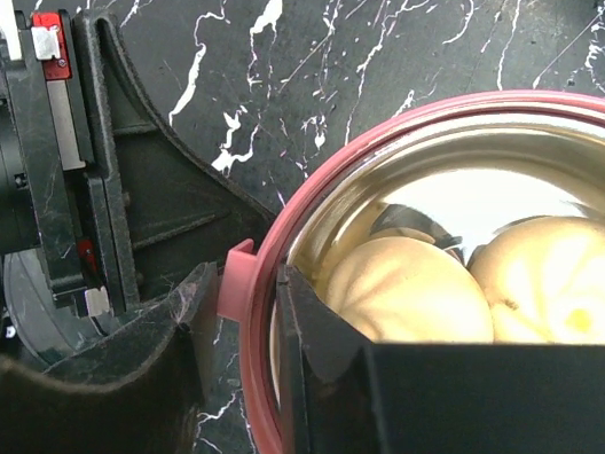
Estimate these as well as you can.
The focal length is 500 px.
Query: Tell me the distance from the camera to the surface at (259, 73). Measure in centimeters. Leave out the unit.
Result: 30.6
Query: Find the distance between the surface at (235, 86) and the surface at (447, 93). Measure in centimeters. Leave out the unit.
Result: 12.7
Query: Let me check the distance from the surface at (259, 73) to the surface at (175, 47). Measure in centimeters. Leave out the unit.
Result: 6.1
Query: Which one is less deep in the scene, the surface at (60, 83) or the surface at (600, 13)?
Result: surface at (60, 83)
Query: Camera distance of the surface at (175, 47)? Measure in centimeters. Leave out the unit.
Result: 31.6
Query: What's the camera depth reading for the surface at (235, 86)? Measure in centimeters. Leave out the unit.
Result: 30.9
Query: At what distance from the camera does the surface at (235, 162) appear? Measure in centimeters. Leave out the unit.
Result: 31.2
